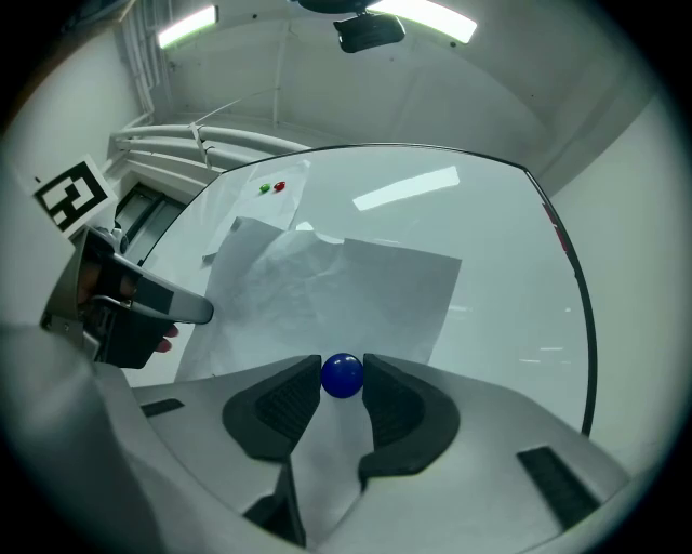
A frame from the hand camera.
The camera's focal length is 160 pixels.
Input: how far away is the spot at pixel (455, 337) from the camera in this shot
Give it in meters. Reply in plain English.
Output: I'd estimate 0.125 m.
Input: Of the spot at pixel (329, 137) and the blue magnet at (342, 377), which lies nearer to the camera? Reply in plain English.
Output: The blue magnet at (342, 377) is nearer.
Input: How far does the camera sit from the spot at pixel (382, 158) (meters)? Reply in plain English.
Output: Roughly 0.327 m from the viewpoint.
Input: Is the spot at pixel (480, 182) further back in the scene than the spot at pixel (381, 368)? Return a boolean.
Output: True
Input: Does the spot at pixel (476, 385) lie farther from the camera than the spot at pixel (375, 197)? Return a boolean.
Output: False
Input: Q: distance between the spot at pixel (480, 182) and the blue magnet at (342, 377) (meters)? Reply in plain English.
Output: Around 0.376 m, point to point.
